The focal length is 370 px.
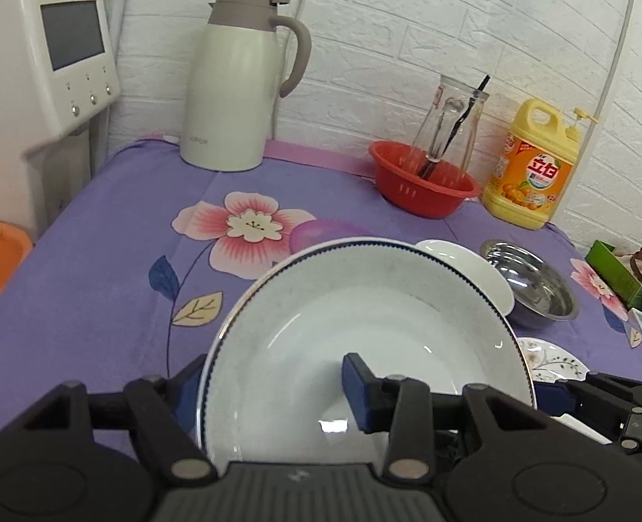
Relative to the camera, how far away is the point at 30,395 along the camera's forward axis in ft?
0.58

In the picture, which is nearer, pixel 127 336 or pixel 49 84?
pixel 127 336

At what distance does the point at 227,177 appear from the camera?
1.592 ft

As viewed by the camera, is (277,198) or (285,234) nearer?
(285,234)

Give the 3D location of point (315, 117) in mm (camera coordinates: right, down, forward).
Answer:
(-8, -247, 607)

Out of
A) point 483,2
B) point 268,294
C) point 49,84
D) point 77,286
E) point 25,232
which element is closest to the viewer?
point 268,294

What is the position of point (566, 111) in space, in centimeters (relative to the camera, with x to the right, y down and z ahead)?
(52.2, -31.6, 61.2)

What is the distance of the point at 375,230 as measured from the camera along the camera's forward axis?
18.38 inches

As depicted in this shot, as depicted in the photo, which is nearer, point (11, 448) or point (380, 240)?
point (11, 448)

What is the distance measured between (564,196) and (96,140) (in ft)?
3.27

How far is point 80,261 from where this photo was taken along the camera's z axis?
0.947 ft

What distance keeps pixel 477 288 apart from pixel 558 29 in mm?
682

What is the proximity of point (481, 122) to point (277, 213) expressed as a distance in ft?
1.50

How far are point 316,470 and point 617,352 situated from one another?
0.54 metres

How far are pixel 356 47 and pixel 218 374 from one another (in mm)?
578

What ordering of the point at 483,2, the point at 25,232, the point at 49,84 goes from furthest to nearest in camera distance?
the point at 483,2, the point at 25,232, the point at 49,84

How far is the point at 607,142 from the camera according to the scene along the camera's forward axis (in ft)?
2.13

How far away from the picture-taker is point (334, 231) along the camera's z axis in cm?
43.7

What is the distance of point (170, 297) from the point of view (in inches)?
11.32

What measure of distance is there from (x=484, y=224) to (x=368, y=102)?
28.6cm

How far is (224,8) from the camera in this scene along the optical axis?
0.39 m

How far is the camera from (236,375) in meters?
0.14

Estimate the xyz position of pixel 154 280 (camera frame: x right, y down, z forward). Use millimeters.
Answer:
(-143, 17, 297)
